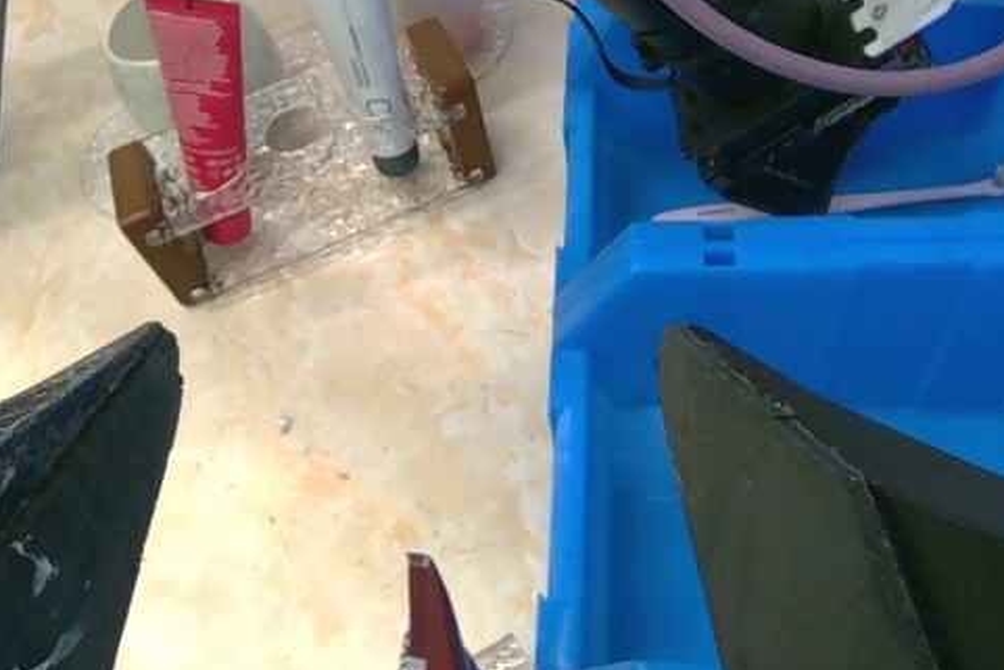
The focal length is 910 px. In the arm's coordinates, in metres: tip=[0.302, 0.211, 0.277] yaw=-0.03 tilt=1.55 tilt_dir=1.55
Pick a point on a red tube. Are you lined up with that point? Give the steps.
Red tube: at (197, 24)
Going straight down, the gripper lands at: (534, 652)
Offset right in the image: about -0.128 m
Offset up in the image: about 0.244 m
Image right, in the arm's axes = (cos(yaw), sin(yaw)) = (cos(-0.03), sin(-0.03)) = (1.000, -0.030)
Image up, in the arm's axes = (-sin(yaw), cos(yaw)) = (0.030, 1.000)
Move = offset right * image right + offset up * image up = -0.128 * (1.000, -0.030) + 0.244 * (0.030, 1.000) = (-0.121, 0.248) m
New position = tip + move = (0.302, 0.211) + (-0.121, 0.248) = (0.181, 0.459) m
Length of the move = sqrt((-0.121)^2 + 0.248^2) = 0.276 m
Lined up (within 0.02 m)? 0.276 >= 0.02, so no
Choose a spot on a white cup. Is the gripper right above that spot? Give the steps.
White cup: at (130, 44)
Going straight down, the gripper lands at: (534, 652)
Offset right in the image: about -0.213 m
Offset up in the image: about 0.331 m
Image right, in the arm's axes = (cos(yaw), sin(yaw)) = (cos(-0.03), sin(-0.03)) = (1.000, -0.030)
Image up, in the arm's axes = (-sin(yaw), cos(yaw)) = (0.030, 1.000)
Move = offset right * image right + offset up * image up = -0.213 * (1.000, -0.030) + 0.331 * (0.030, 1.000) = (-0.203, 0.337) m
New position = tip + move = (0.302, 0.211) + (-0.203, 0.337) = (0.099, 0.548) m
Length of the move = sqrt((-0.203)^2 + 0.337^2) = 0.393 m
Lined up (within 0.02 m)? 0.393 >= 0.02, so no
